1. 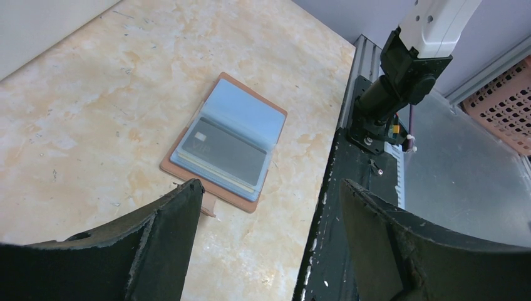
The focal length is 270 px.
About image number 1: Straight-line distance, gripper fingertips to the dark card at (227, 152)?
0.150 m
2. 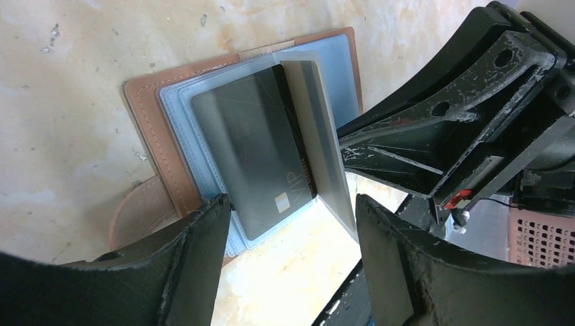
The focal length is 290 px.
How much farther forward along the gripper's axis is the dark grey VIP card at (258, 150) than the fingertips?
0.029 m
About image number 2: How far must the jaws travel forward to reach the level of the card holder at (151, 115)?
0.018 m
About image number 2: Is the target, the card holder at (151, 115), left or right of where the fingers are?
Left
